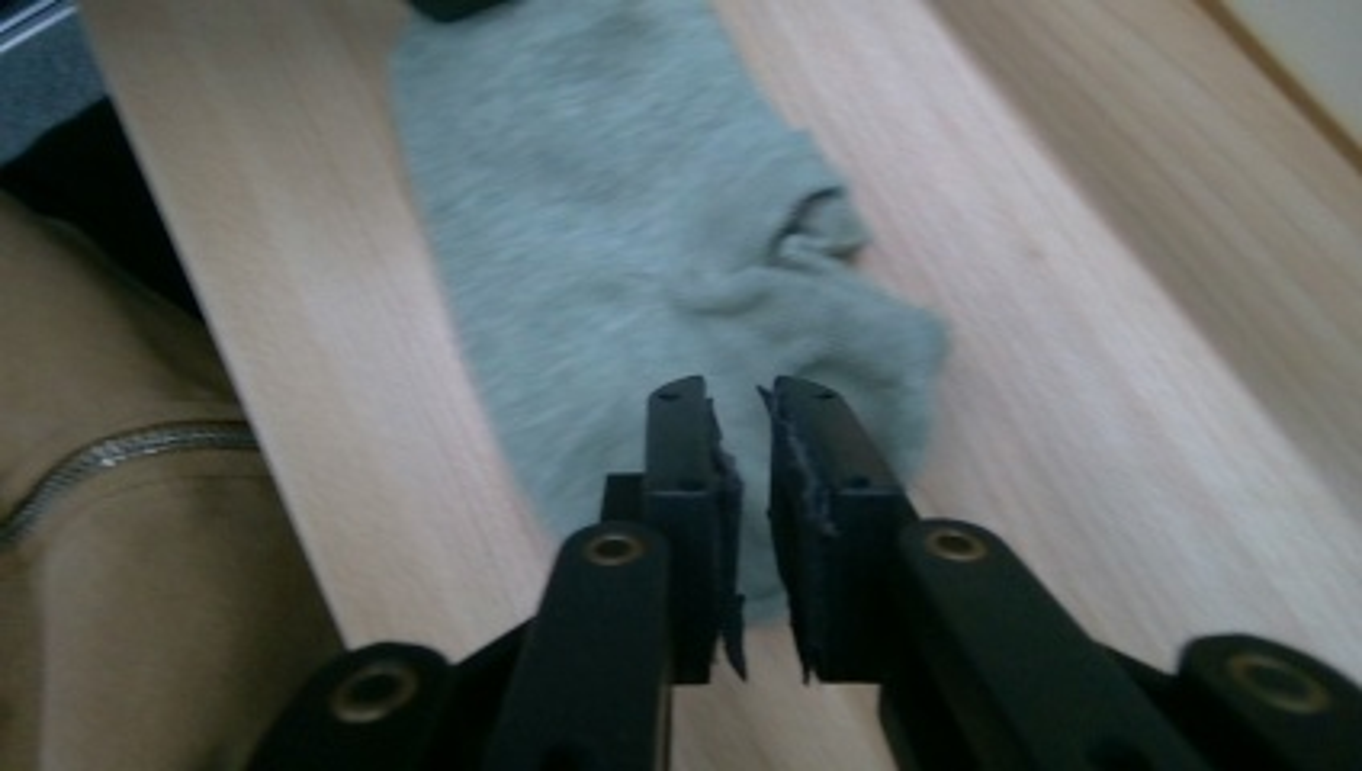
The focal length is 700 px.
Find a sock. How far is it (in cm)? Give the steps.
Pixel: (644, 242)
Edges: (479, 397), (822, 153)
Span in the image = √((822 - 479)² + (397 - 153)²) = 421 px
Actual span ≈ 8.9 cm
Distance from the camera = focal length × actual span / span in the image = 700 × 8.9 / 421 = 14.8 cm
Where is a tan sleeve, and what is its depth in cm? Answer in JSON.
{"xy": [126, 563], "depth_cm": 15.9}
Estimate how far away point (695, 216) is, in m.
0.148
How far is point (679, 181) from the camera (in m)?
0.151
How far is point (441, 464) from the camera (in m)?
0.146
